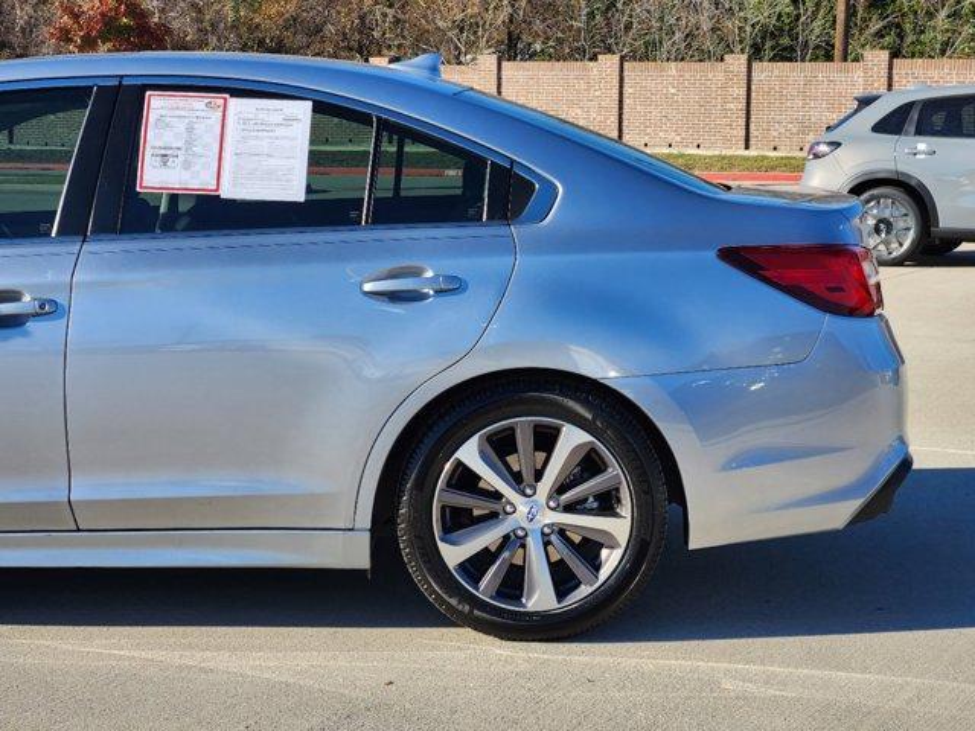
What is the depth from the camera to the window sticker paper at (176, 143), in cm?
494.9
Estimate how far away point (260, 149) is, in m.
4.918
